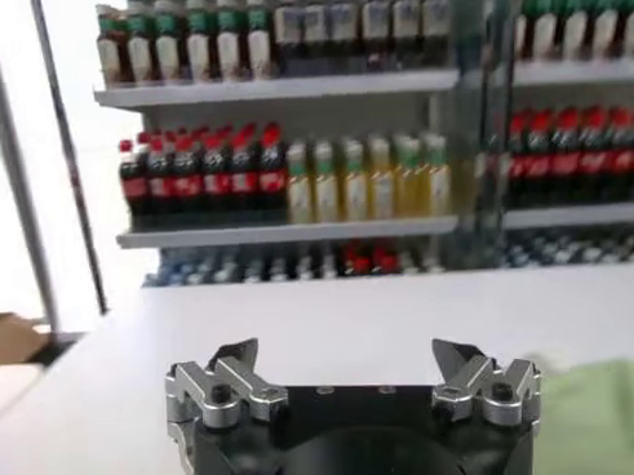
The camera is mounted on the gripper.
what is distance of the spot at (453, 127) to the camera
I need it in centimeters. Somewhere near 108.9 cm.
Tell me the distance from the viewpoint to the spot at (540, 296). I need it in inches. I'd say 20.0 in.
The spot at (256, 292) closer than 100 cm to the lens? yep
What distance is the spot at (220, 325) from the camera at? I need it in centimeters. The spot at (220, 325) sits about 48.7 cm away.
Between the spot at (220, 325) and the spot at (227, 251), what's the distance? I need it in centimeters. It comes to 87.1 cm.
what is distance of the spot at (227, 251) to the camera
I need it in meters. It's 1.340 m away.
